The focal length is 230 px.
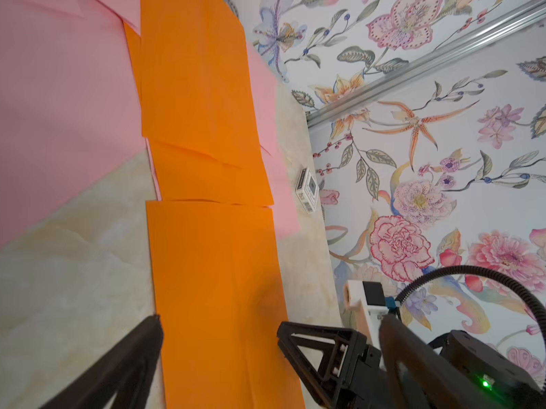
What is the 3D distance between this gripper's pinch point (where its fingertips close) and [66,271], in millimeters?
148

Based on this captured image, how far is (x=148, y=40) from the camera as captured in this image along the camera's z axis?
247 millimetres

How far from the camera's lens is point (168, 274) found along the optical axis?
8.29 inches

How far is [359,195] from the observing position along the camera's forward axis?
25.78 inches

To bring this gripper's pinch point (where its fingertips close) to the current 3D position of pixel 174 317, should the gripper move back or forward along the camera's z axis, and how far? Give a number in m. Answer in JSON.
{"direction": "forward", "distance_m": 0.109}

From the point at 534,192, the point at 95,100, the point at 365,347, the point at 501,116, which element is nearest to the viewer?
the point at 95,100

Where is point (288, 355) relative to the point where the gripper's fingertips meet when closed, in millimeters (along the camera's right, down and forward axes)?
(17, 98, 145)

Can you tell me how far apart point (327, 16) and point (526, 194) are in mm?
536

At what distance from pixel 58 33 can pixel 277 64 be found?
1.560 ft

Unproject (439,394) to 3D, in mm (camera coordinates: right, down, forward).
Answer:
(46, 50, 66)

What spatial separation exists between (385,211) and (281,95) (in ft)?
1.28

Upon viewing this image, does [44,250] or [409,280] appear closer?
[44,250]

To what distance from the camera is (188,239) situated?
0.777 feet

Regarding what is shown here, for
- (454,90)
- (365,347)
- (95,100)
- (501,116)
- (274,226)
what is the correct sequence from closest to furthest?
(95,100) < (365,347) < (274,226) < (501,116) < (454,90)

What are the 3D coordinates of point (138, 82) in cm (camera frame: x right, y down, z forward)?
(-13.6, -11.5, 22.8)

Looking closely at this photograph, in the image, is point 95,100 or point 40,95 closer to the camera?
point 40,95

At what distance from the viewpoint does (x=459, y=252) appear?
1.685 feet

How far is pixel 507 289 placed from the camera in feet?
1.52

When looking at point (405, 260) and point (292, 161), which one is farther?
point (405, 260)

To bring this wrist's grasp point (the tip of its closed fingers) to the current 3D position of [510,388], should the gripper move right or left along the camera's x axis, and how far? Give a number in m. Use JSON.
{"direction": "right", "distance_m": 0.191}

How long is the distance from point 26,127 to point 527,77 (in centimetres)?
83.3

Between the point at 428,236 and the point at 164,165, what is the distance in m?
0.58

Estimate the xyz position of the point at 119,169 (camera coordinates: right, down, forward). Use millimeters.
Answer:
(-132, -29, 196)

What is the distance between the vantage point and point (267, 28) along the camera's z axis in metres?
0.48

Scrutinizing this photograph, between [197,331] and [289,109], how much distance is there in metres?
0.52

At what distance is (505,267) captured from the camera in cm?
46.9

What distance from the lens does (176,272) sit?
0.715 ft
